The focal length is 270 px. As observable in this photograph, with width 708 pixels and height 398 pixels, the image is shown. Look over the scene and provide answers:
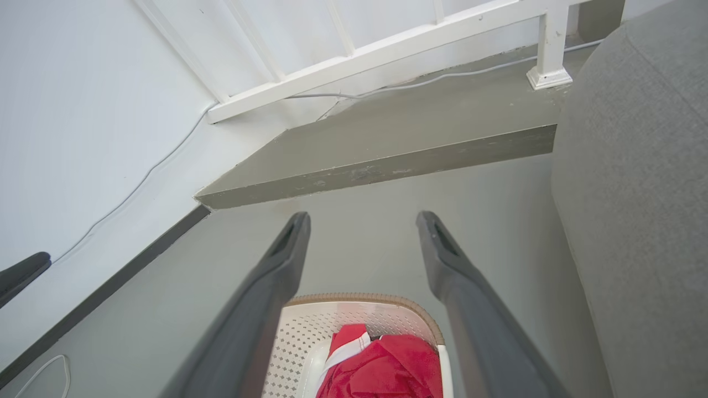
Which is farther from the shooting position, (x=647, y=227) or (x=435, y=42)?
(x=435, y=42)

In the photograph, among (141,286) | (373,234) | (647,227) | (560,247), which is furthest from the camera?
(141,286)

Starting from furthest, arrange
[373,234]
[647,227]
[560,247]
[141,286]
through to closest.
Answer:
[141,286], [373,234], [560,247], [647,227]

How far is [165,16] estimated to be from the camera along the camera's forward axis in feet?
1.913

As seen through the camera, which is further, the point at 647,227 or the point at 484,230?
the point at 484,230

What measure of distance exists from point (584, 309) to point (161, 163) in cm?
96.4

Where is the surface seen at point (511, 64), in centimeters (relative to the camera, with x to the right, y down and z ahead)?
(37.6, -32.0, 62.9)

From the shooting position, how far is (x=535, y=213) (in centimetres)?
45.6

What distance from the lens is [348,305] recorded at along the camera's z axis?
14.34 inches

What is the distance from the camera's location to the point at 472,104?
1.958ft

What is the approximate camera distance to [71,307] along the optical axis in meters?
0.786

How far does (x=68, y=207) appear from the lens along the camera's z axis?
669 mm

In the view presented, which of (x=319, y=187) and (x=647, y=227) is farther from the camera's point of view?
(x=319, y=187)

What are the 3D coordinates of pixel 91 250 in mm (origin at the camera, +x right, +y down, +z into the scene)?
(-753, 148, 748)

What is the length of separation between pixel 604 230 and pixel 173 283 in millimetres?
893

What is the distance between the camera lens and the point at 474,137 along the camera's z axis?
1.736ft

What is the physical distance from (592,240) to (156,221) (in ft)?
3.289

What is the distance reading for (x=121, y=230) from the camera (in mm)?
771

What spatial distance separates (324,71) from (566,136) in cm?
48.2

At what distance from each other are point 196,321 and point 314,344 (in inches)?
13.82

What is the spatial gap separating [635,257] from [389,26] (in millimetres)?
760

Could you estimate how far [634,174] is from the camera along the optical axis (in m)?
0.183

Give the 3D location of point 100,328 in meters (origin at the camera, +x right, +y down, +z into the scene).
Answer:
(-0.721, 0.370, 0.737)
